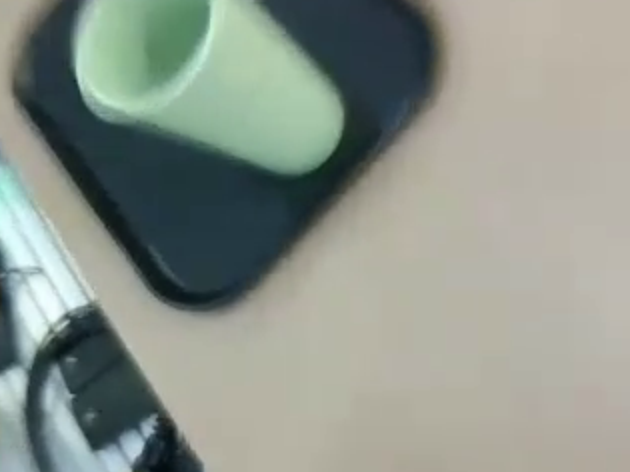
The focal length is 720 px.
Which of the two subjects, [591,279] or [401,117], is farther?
[401,117]

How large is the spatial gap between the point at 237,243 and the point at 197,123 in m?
0.138

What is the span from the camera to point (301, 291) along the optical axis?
1.476 feet

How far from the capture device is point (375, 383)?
1.373 ft

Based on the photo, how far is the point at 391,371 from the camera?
1.363ft

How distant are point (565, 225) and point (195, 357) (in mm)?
250

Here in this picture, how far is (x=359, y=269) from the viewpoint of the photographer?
436mm

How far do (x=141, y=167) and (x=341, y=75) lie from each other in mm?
165

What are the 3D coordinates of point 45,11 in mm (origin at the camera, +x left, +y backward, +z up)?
(238, -604, 208)

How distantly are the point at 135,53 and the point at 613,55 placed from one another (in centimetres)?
26.9

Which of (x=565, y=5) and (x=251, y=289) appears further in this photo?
(x=251, y=289)

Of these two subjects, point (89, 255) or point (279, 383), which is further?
point (89, 255)

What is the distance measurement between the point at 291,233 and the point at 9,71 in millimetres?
348

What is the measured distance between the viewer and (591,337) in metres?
0.372

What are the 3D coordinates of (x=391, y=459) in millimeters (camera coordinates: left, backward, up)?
(-45, -405, -128)

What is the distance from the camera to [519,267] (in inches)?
15.60

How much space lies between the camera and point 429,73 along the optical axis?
43.4cm

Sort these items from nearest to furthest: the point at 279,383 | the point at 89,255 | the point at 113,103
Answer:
1. the point at 113,103
2. the point at 279,383
3. the point at 89,255

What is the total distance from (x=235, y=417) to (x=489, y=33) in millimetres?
289

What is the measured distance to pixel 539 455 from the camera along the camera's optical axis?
14.60 inches

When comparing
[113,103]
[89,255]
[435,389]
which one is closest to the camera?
[113,103]

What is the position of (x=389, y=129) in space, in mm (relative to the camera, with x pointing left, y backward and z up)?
(-45, -433, 64)

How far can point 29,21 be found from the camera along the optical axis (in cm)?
62.0
